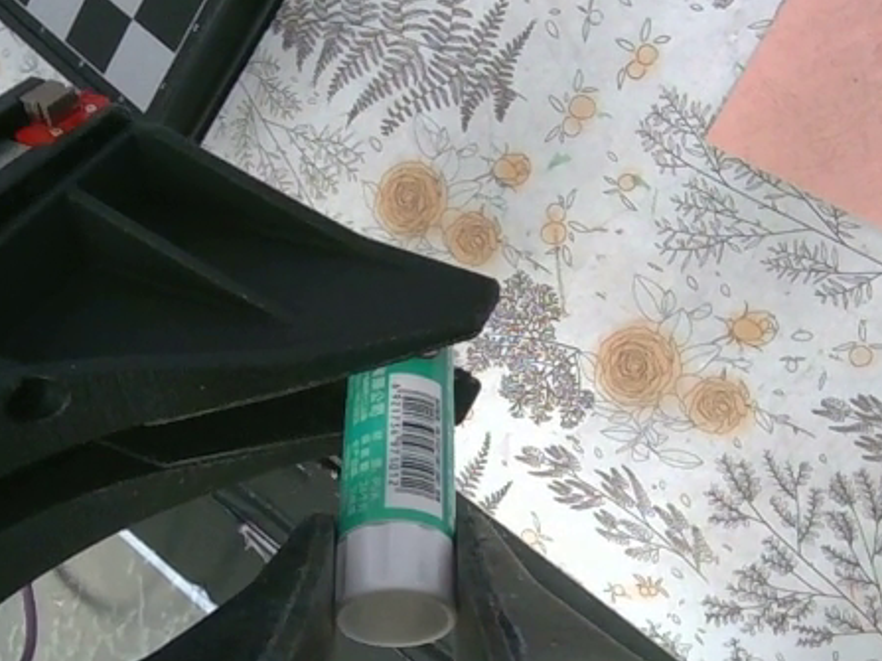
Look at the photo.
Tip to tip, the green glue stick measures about 5cm.
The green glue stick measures 2cm across.
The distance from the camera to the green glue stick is 12cm.
